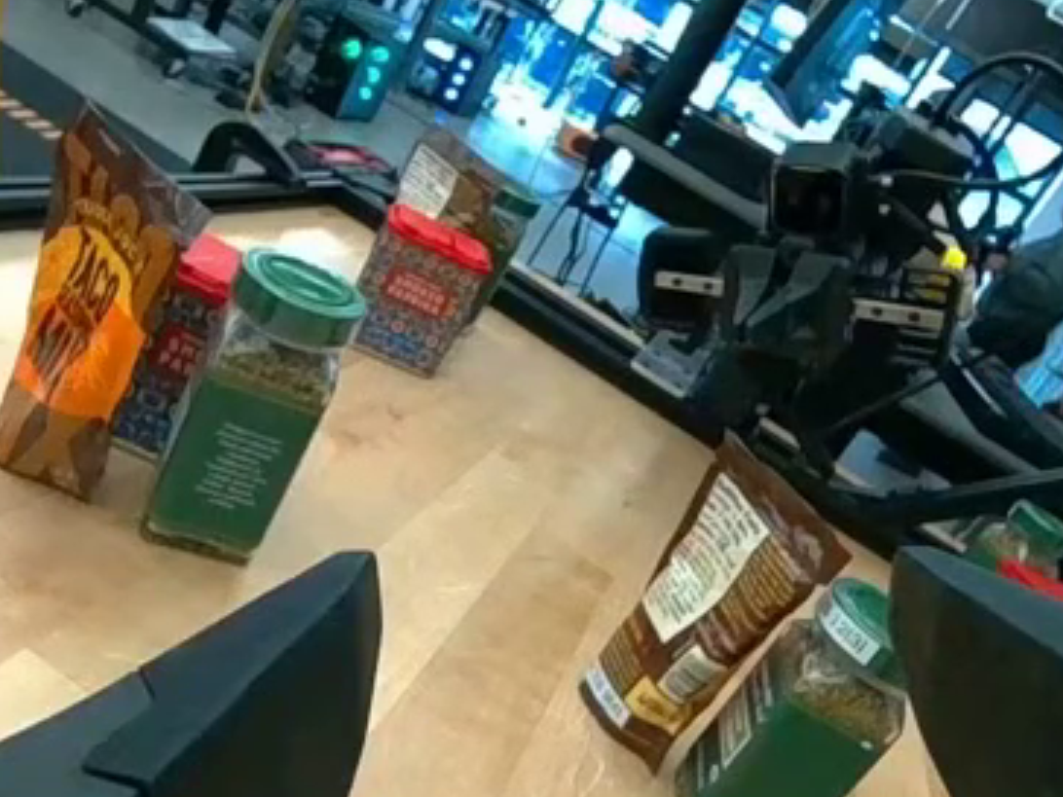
1. If something is placed just left of the green-lidded jar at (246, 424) in the picture, is it on the side of the green-lidded jar that faces the brown sachet at (751, 553)?
no
2. Does the brown sachet at (751, 553) sit sideways between the green-lidded jar and the image's left edge?
no
